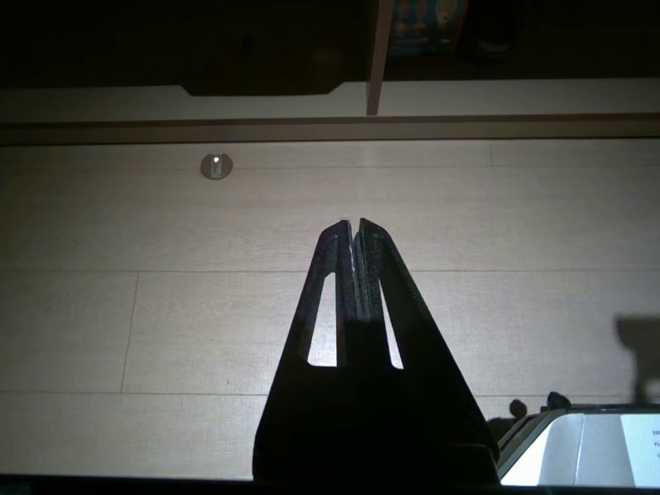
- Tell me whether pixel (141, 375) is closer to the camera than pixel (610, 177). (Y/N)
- Y
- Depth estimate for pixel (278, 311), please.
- 28.4 inches
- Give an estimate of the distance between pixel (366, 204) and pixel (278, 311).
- 9.3 inches
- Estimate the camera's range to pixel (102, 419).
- 26.3 inches
